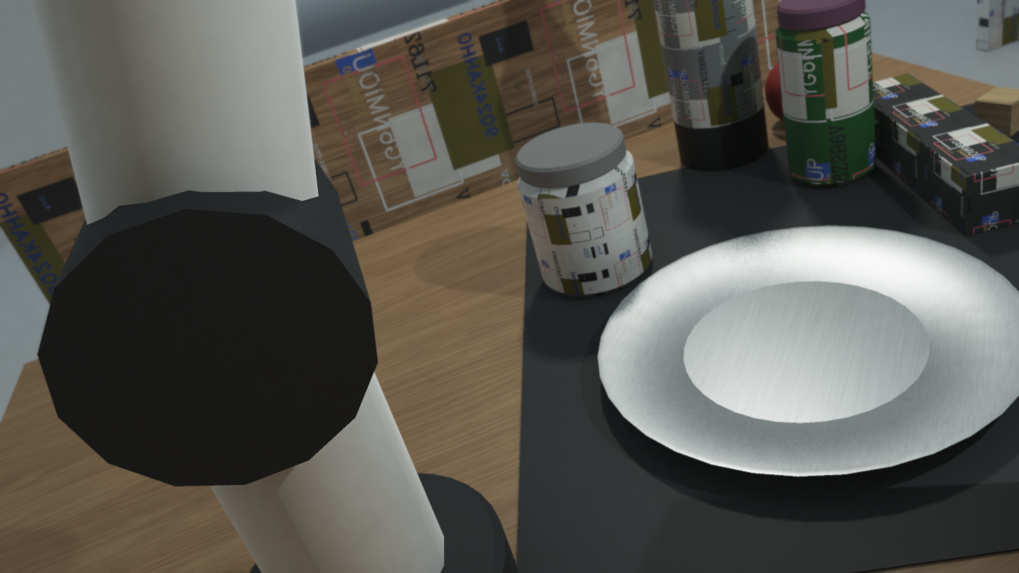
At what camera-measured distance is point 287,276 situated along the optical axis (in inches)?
10.04

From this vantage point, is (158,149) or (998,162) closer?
(158,149)

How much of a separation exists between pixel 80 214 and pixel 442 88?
1.289 ft

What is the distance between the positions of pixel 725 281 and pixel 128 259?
40.1cm

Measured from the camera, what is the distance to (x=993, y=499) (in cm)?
37.0

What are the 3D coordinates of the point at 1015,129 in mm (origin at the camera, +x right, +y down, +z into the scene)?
(382, -118, 635)

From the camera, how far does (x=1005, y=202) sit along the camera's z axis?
0.531 metres

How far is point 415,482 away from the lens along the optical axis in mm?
360

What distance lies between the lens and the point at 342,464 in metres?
0.314

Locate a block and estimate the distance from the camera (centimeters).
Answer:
(999,109), 63.0 centimeters

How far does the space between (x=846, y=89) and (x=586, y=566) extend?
0.392m

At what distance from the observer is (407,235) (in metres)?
0.767

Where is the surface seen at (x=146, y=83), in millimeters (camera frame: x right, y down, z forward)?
(-102, -57, 237)

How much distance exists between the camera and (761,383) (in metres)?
0.467

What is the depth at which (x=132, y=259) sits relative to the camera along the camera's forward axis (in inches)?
9.44

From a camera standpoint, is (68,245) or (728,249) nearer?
(728,249)

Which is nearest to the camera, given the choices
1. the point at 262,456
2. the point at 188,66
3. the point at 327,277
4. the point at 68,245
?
the point at 188,66

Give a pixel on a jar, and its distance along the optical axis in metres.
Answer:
[827,90], 0.596 metres

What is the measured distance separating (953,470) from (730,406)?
0.111 meters
